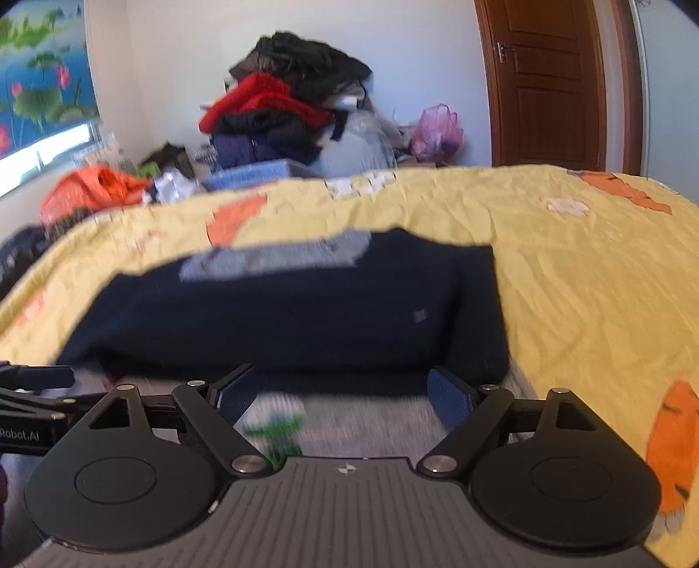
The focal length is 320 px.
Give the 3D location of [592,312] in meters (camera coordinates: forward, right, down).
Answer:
(0.168, 0.164, 0.014)

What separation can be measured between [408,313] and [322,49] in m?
1.941

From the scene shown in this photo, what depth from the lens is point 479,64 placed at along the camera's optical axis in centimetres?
153.7

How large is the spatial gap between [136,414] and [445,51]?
2.229 metres

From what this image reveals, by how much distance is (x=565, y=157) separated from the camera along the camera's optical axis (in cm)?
167.5

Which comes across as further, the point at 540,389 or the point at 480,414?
the point at 540,389

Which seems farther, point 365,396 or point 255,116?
point 255,116

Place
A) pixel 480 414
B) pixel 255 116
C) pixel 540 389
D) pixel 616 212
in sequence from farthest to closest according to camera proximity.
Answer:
pixel 255 116
pixel 616 212
pixel 540 389
pixel 480 414

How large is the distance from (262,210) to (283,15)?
2.099m

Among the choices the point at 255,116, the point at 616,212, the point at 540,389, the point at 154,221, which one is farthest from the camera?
the point at 255,116

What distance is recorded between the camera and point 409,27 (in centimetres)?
150.2

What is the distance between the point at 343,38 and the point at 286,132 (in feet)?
3.154

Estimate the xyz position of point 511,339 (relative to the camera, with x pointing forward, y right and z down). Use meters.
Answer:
(0.170, 0.097, 0.028)

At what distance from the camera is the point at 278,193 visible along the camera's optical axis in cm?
46.9

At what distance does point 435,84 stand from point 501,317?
2.065m

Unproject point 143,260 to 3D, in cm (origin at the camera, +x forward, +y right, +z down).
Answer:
(37.2, -26.6, -4.1)

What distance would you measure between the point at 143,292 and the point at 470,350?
29.2cm

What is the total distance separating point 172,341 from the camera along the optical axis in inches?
7.66

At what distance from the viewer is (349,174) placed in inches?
60.43

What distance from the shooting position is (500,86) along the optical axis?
1.543 metres

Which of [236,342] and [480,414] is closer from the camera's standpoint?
[480,414]

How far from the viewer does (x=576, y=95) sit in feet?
4.645

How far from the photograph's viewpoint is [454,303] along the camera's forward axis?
17.7 cm
